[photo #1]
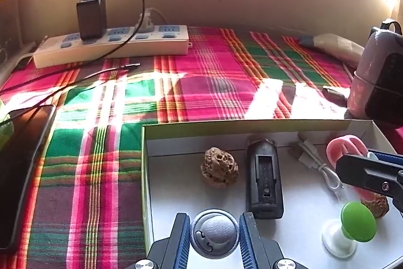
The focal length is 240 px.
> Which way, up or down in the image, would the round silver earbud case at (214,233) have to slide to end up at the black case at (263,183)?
up
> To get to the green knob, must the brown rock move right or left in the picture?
right
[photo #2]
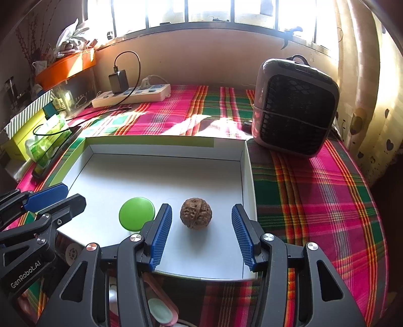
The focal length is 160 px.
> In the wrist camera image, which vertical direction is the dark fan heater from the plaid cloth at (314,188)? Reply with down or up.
up
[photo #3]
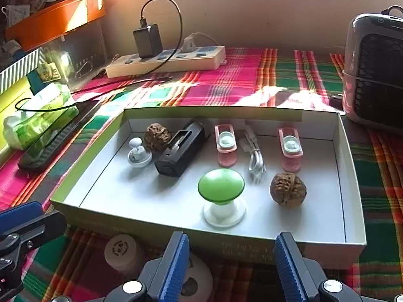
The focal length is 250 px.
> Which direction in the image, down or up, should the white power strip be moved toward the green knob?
down
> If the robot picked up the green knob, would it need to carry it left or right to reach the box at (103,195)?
left
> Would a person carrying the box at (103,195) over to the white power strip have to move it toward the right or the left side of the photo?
right
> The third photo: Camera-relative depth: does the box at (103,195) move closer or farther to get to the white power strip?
farther
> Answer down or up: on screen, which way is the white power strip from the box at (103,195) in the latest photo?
up
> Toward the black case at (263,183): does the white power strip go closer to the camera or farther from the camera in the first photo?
closer
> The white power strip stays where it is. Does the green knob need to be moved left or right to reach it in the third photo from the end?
left
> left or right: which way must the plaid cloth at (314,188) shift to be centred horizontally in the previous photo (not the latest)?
left
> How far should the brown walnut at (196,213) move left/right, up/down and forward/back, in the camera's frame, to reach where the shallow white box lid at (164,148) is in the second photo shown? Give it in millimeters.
44 left; 64 up; 69 forward
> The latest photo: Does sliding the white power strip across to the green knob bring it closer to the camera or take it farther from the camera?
closer
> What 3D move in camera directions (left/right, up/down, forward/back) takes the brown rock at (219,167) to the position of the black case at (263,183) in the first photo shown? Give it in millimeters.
32 right; 11 down; 4 forward
